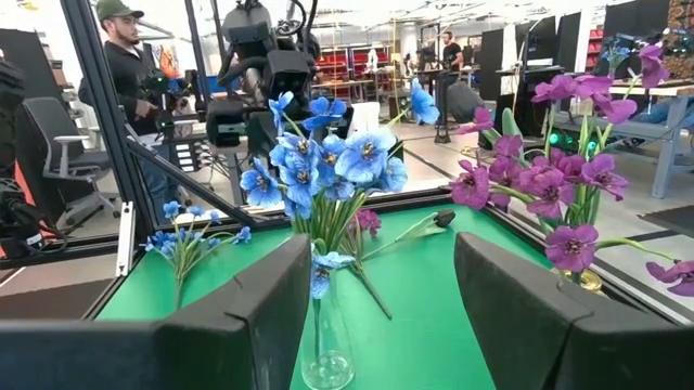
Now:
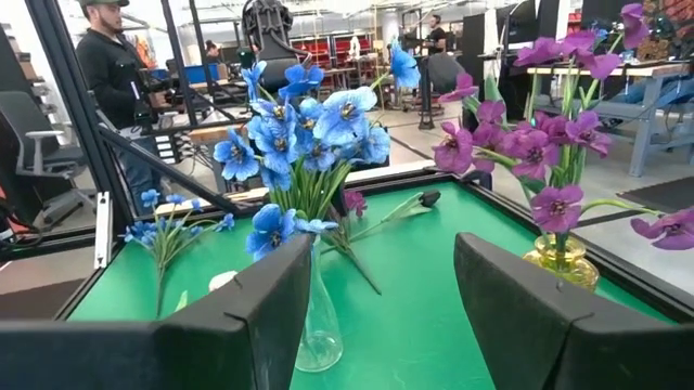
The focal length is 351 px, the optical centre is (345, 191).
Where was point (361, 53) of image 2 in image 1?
[379, 66]
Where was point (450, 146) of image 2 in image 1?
[467, 183]
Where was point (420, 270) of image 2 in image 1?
[433, 292]
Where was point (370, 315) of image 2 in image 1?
[382, 337]
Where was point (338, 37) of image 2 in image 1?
[356, 49]
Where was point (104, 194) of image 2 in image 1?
[128, 204]
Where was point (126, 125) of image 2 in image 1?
[148, 132]
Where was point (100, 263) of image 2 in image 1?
[121, 271]
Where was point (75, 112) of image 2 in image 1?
[105, 124]
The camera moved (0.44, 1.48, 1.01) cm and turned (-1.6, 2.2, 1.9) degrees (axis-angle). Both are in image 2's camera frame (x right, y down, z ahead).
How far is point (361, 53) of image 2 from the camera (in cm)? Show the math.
Match in image 1: (379, 66)
Lens distortion: small
Corrected for the turn = (379, 66) rotated by (1.6, -2.2, -1.9) degrees = (361, 54)
Parallax in y = 54 − 53 = 1 px, too small to triangulate
Estimated depth ≈ 494.4 cm
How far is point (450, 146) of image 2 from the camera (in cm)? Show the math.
Match in image 1: (467, 183)
Lens distortion: small
Corrected for the turn = (467, 183) rotated by (1.6, -2.2, -1.9) degrees = (452, 170)
Parallax in y = 170 − 146 = 24 px
Pixels from centre = 170 − 191 = -21 px
Depth = (focal length × move down − pixels from centre × move ahead) ÷ parallax = (351 × 1.48 − (-21) × 1.01) ÷ 24 = (519.48 − (-21.21)) ÷ 24 = 540.69 ÷ 24 = 22.5 cm
